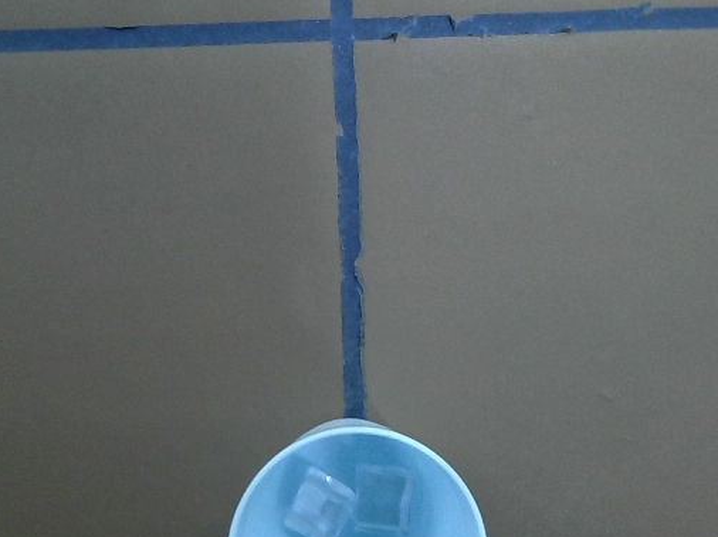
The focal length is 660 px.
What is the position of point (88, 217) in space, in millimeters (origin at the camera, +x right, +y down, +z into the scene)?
(-116, -22, 277)

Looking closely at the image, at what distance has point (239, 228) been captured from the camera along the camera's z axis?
0.28 m

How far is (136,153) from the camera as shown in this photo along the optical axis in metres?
0.28

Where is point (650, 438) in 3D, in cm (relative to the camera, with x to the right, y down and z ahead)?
(12.4, 7.3, 28.3)

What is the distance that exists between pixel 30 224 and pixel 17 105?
0.05 metres

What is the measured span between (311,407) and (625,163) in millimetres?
172

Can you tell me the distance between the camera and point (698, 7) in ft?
0.97

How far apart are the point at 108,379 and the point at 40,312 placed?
4.1 centimetres

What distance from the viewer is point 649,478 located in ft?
0.92

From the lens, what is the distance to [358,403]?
0.28 metres

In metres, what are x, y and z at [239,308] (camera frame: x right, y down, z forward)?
(-0.051, 0.017, 0.278)

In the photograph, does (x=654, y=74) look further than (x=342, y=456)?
Yes

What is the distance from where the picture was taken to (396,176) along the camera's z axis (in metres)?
0.28

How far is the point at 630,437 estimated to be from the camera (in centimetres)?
28.2

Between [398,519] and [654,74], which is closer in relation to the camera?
[398,519]

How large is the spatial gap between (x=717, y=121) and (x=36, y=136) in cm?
29.5

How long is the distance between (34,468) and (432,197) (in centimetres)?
20.4

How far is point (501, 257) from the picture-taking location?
0.28 m

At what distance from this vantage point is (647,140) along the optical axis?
0.956ft

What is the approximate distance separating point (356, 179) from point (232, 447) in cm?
12.6
